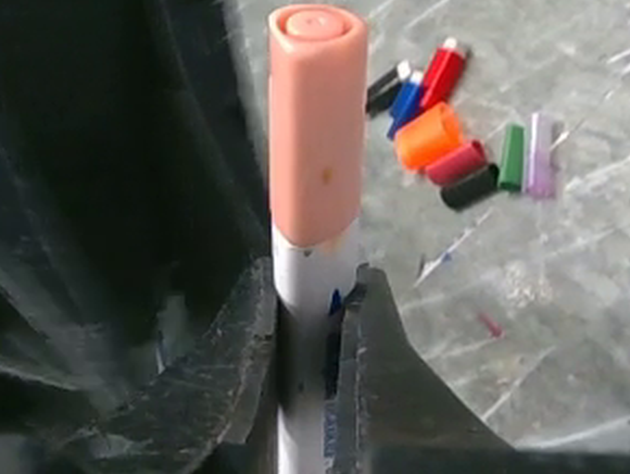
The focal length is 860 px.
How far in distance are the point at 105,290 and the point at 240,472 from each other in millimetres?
114

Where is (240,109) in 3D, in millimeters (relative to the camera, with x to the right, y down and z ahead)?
(-17, -30, 197)

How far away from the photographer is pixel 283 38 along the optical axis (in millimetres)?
98

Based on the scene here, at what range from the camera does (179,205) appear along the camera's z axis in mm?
196

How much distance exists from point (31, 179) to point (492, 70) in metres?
0.312

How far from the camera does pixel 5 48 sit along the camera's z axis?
0.577ft

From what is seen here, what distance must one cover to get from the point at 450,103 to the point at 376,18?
0.100m

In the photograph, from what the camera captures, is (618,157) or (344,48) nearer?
(344,48)

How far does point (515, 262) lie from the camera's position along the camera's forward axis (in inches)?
15.29

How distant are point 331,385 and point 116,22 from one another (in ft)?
0.358

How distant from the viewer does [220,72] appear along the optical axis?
19.7 cm

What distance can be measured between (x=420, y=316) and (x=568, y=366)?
8.5 cm

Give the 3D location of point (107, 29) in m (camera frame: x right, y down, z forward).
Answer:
(-0.046, -0.046, 0.189)

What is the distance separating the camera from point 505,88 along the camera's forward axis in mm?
426

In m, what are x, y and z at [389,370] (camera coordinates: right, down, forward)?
(0.008, 0.015, 0.096)

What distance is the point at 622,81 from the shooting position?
37.8 centimetres

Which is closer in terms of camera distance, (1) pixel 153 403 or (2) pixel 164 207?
(1) pixel 153 403

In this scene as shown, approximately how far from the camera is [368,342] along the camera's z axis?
10.5 cm

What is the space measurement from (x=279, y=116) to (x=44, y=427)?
0.113 m

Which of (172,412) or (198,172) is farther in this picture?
(198,172)

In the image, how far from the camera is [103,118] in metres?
0.189

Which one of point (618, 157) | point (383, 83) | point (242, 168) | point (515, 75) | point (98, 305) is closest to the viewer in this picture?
point (98, 305)

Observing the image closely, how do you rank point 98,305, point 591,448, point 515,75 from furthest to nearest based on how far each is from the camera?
point 515,75 → point 591,448 → point 98,305
